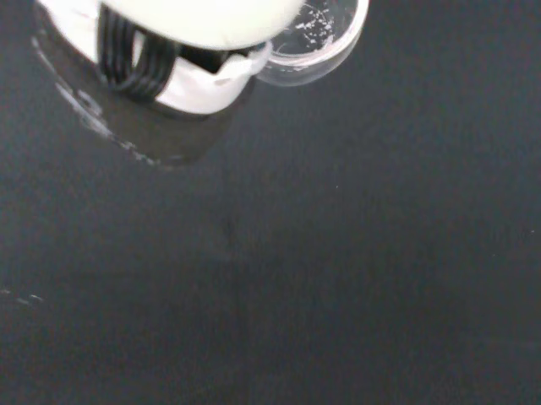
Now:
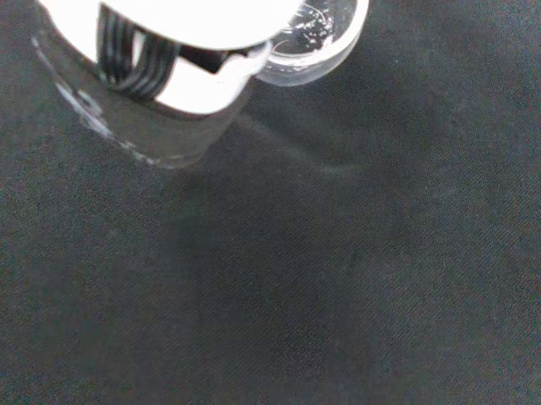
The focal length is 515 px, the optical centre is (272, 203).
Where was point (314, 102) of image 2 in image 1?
[296, 208]
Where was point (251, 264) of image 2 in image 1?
[266, 297]
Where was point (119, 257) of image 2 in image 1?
[199, 296]
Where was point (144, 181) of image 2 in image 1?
[209, 256]
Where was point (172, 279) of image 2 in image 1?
[226, 306]
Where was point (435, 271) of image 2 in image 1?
[363, 298]
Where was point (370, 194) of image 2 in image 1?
[328, 258]
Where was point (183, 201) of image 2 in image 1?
[230, 265]
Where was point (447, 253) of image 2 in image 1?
[370, 288]
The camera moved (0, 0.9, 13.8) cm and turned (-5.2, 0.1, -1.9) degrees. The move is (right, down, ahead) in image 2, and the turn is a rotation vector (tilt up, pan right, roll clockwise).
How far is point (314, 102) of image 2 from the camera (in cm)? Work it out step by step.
In image 1: (296, 208)
Lens distortion: small
Corrected for the turn = (296, 208) rotated by (5.2, -0.1, 1.9) degrees = (296, 162)
Shift in y = 162 - 102 = 60 px
Pixels from centre = 162 - 203 = -41 px
Depth = (focal length * move down - pixels from centre * move ahead) / shift = (515 * 0.9 - (-41) * 13.8) / 60 = (463.5 - (-565.8)) / 60 = 1029.3 / 60 = 17.2 cm
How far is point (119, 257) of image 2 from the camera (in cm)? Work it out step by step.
In image 1: (199, 296)
Lens distortion: small
Corrected for the turn = (199, 296) rotated by (5.2, -0.1, 1.9) degrees = (197, 246)
Shift in x = 197 - 119 = 78 px
Pixels from centre = 197 - 272 = -75 px
Depth = (focal length * move right - pixels from centre * move ahead) / shift = (515 * 0 - (-75) * 13.8) / 78 = (0 - (-1035)) / 78 = 1035 / 78 = 13.3 cm
